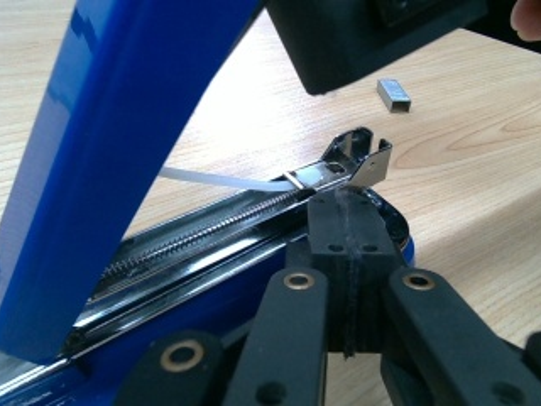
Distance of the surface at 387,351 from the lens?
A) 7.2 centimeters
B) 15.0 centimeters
A
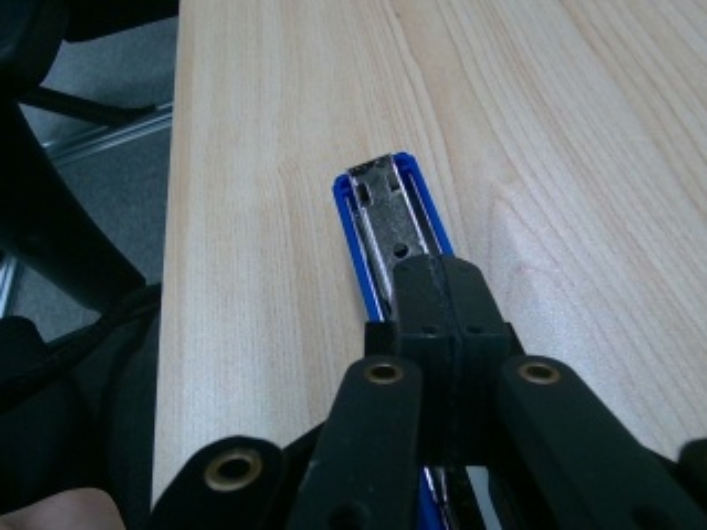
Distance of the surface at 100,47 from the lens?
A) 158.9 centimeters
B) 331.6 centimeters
A
